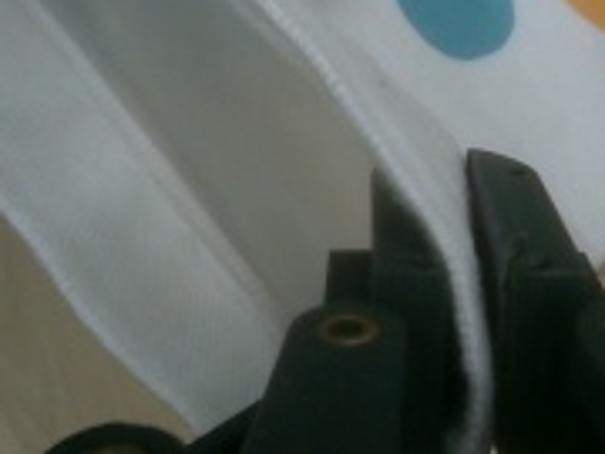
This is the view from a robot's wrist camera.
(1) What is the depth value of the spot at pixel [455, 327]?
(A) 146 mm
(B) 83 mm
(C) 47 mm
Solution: B
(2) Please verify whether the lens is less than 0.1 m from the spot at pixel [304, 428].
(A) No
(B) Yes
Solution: B
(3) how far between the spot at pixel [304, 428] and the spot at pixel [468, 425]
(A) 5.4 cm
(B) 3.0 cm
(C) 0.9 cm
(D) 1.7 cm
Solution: B
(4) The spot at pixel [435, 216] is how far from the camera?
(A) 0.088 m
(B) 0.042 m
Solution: A
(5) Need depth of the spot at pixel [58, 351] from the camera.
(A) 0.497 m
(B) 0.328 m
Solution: B
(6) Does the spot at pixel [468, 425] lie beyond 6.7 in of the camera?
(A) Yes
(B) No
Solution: B
